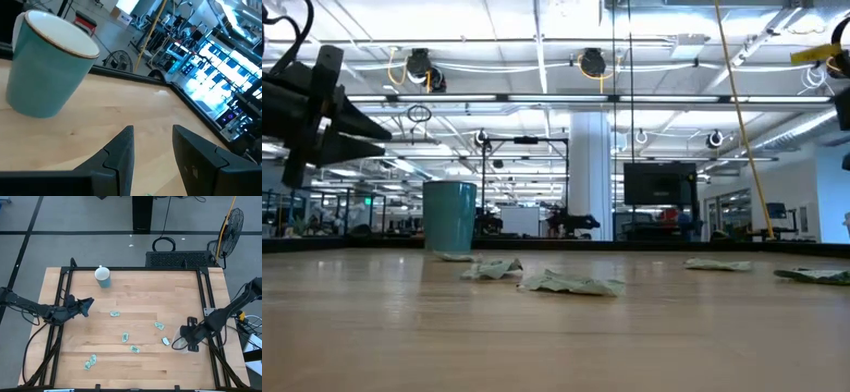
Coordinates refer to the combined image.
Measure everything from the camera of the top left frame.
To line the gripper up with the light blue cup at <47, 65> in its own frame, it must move 2.4 cm up.
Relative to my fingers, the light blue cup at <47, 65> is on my left.
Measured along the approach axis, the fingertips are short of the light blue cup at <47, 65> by 10.8 cm.
